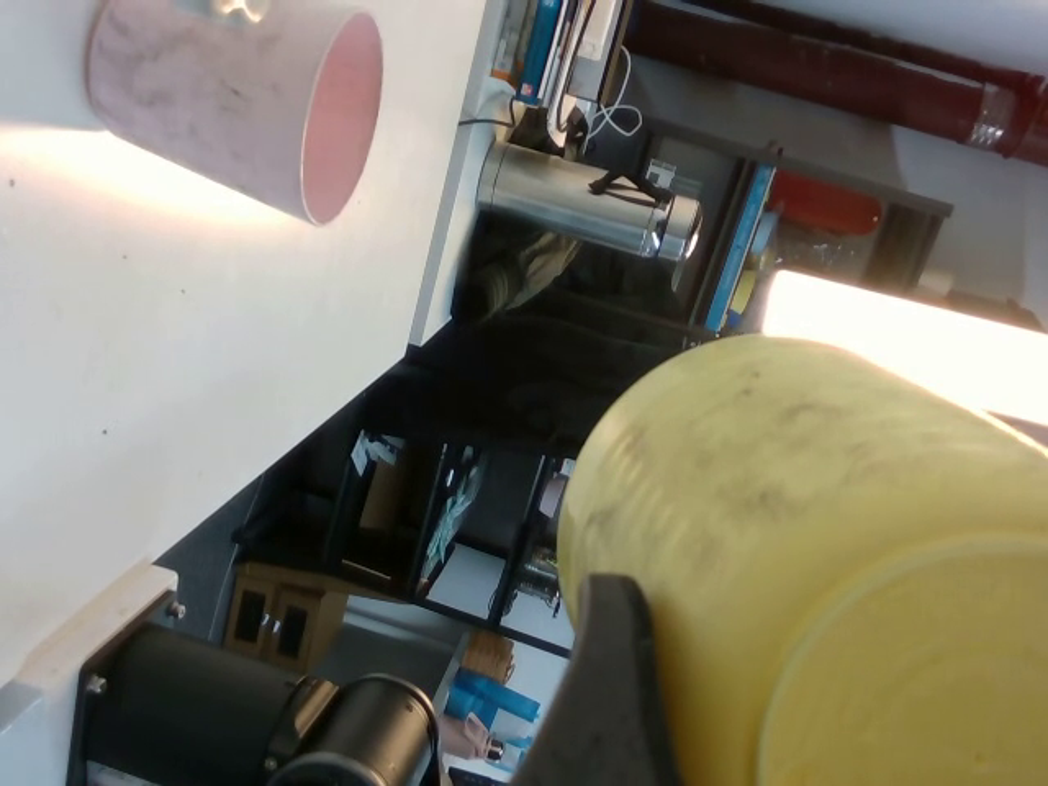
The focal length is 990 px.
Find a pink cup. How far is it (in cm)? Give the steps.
Location: (244, 89)
Opposite edges: (84, 63), (375, 124)
Span in the image = sqrt((375 - 84)^2 + (124 - 63)^2) = 297 px
Physical span ≈ 10.1 cm
Distance = focal length * physical span / span in the image = 990 * 10.1 / 297 = 33.7 cm
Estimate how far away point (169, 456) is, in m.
0.473
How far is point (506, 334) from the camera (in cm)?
151.1
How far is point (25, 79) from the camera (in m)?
0.303
